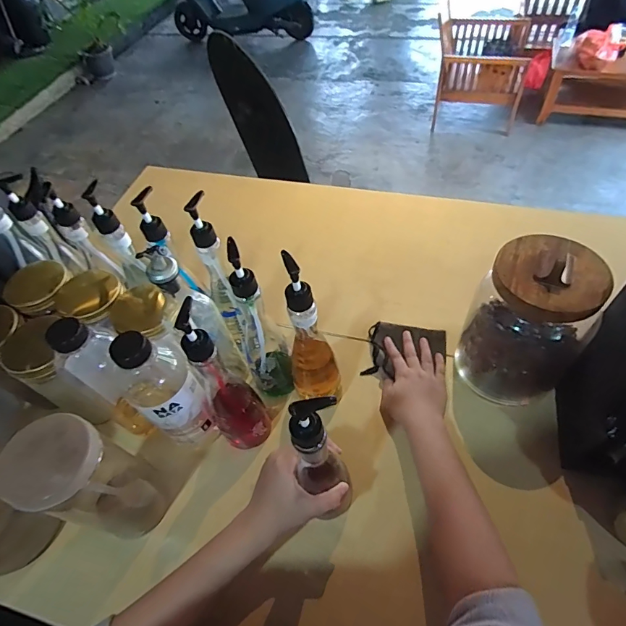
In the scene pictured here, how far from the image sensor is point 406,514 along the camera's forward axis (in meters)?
0.517

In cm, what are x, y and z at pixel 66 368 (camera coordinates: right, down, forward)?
(-30.3, 6.8, 50.7)

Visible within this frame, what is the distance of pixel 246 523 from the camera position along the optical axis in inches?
17.99

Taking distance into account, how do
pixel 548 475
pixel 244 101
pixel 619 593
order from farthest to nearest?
pixel 244 101 → pixel 548 475 → pixel 619 593

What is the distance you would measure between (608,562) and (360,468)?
0.308 metres

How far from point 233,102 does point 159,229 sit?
28.77 inches

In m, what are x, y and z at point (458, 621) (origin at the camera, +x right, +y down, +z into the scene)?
(0.133, 0.281, 0.359)

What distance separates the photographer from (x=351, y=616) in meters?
0.463

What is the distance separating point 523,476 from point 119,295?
1.996 ft

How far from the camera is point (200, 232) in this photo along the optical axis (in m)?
0.518

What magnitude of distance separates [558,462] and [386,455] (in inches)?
9.07

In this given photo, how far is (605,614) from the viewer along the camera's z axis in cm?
44.2

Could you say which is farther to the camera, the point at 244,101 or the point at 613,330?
the point at 244,101

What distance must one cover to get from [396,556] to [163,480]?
0.326m

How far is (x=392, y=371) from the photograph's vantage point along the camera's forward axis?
0.616 m

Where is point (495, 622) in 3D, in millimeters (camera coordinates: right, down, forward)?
(160, 271, 344)

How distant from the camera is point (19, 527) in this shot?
0.525 metres

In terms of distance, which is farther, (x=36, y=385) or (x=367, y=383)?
(x=367, y=383)

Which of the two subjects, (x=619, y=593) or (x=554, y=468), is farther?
(x=554, y=468)

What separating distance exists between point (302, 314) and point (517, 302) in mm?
244

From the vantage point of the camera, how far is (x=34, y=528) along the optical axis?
534 mm

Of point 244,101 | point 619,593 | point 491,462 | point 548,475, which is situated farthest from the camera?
point 244,101

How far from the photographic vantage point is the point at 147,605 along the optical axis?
426 mm
